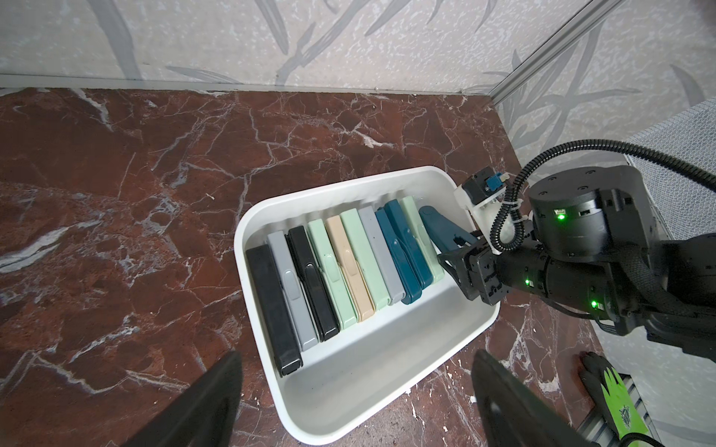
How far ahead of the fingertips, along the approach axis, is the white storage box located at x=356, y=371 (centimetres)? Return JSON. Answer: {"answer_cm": 15.0}
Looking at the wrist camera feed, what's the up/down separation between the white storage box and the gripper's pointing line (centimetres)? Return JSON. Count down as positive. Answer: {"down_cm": 22.7}
